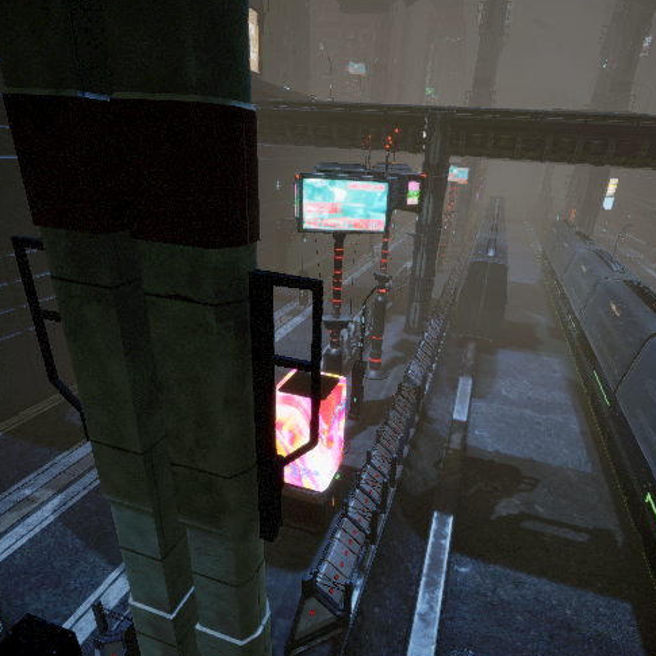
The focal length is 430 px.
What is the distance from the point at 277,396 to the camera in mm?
19036

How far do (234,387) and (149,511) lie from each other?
96.9 inches

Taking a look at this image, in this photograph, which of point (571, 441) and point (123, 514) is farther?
point (571, 441)

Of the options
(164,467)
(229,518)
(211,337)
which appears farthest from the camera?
(164,467)

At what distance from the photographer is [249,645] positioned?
5977mm

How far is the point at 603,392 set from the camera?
16874 mm

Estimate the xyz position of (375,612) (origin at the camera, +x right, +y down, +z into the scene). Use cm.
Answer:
(122, 720, 1054)

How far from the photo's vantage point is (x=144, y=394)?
16.5ft

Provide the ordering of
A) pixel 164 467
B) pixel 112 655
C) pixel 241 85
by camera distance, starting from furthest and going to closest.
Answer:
pixel 112 655 → pixel 164 467 → pixel 241 85

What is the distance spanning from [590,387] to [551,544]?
9.06 meters

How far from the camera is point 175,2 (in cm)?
326

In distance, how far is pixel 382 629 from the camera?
406 inches

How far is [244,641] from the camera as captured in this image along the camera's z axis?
5928mm

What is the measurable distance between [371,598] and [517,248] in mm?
59135

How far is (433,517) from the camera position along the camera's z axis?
1315 cm

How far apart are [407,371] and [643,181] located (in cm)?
7546

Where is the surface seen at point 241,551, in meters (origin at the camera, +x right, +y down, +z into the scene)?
(-1.06, 2.78, 5.34)

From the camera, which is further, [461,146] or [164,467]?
[461,146]

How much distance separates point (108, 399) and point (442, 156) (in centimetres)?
2144

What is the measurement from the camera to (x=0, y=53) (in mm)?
3935

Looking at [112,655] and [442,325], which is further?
[442,325]

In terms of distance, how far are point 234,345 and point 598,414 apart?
1846cm

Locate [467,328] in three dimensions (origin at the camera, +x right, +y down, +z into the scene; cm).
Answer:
(864, 3, 2611)
